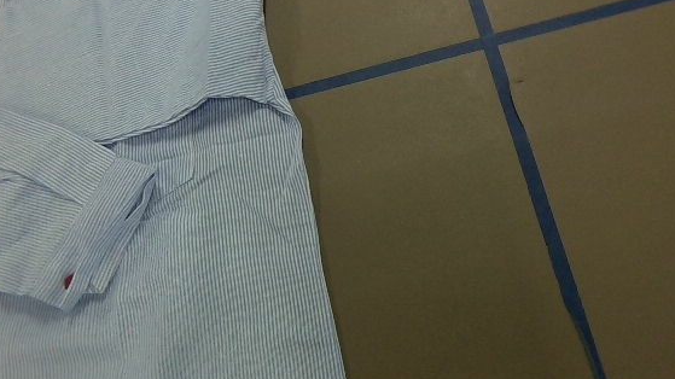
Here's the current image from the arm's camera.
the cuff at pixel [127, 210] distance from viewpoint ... 16 inches
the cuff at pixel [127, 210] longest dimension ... 5 inches
